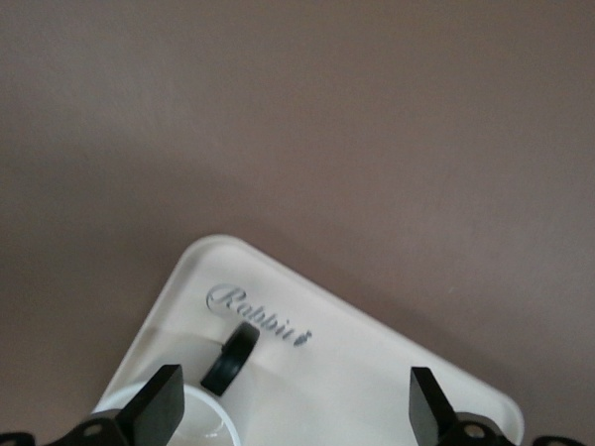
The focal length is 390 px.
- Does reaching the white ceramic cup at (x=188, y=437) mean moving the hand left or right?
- Left
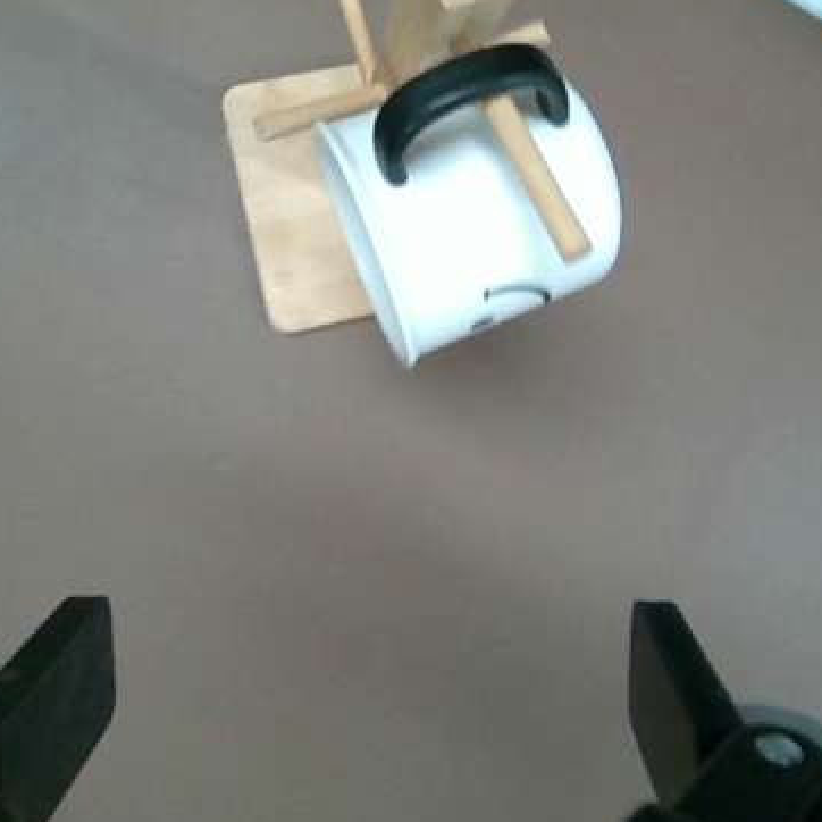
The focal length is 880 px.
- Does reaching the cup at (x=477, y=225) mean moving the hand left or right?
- Right
